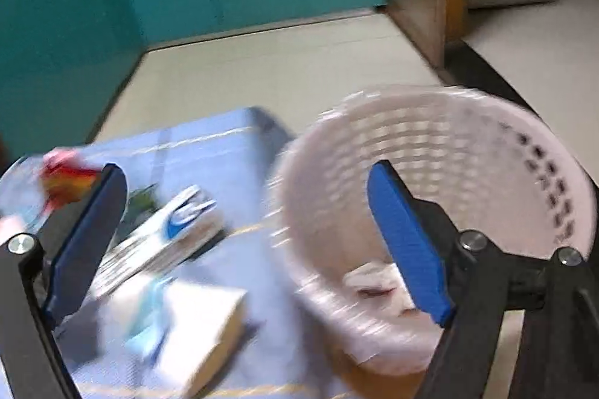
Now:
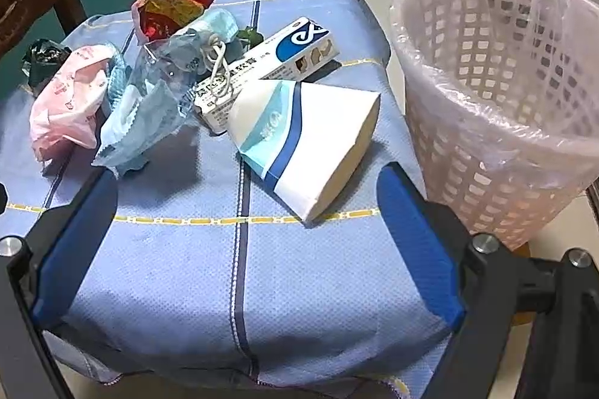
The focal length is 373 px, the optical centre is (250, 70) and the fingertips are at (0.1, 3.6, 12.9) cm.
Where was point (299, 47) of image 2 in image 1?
[182, 226]
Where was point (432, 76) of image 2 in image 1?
[300, 276]
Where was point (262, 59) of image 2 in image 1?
[152, 237]
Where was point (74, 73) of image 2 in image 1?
out of view
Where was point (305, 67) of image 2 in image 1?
[191, 243]
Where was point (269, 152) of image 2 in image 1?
[146, 343]
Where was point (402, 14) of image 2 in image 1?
[288, 184]
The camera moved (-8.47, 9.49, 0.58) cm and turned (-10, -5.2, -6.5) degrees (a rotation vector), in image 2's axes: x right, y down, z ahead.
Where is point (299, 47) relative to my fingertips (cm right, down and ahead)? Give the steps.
Match in image 1: (182, 226)
Lens distortion: too large to triangulate
Depth by eye ≈ 32.2 cm
Right of the camera = (x − centre x) × depth ÷ focal length = (299 − 250) × 32.2 ÷ 373 = 4.2 cm
Down from the camera = (y − centre y) × depth ÷ focal length = (47 − 70) × 32.2 ÷ 373 = -2.0 cm
Offset = (right, down, depth) − fingertips = (4.2, -2.0, 32.2) − (0.1, 3.6, 12.9) = (4.1, -5.6, 19.3) cm
Is that point where the fingertips would close? no
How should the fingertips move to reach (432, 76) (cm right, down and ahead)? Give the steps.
Match in image 1: (300, 276)
Lens distortion: too large to triangulate
Depth by eye ≈ 22.9 cm
Right of the camera ≈ 12.3 cm
Down from the camera ≈ 0.4 cm
Offset = (right, down, depth) − fingertips = (12.3, 0.4, 22.9) − (0.1, 3.6, 12.9) = (12.2, -3.2, 10.0) cm
Is that point where the fingertips would close? no
